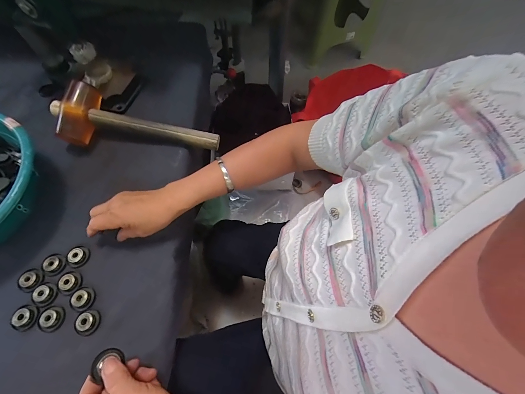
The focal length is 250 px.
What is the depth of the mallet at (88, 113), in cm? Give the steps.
Edges: (65, 92), (214, 151)
Real size ≈ 29.3 cm
Size in pixels = √((214 - 65)² + (151 - 92)²) = 160 px
Distance from the camera = focal length × real size / size in pixels = 250 × 29.3 / 160 = 45.8 cm
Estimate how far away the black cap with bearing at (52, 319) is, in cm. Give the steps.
Edges: (38, 319), (64, 319)
Real size ≈ 3.5 cm
Size in pixels = 64 - 38 = 26 px
Distance from the camera = focal length × real size / size in pixels = 250 × 3.5 / 26 = 33.7 cm
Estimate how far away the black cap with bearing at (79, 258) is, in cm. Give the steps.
Edges: (66, 256), (89, 256)
Real size ≈ 3.5 cm
Size in pixels = 89 - 66 = 23 px
Distance from the camera = focal length × real size / size in pixels = 250 × 3.5 / 23 = 38.0 cm
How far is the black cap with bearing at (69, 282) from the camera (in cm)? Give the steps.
Edges: (57, 282), (81, 282)
Real size ≈ 3.5 cm
Size in pixels = 81 - 57 = 24 px
Distance from the camera = focal length × real size / size in pixels = 250 × 3.5 / 24 = 36.5 cm
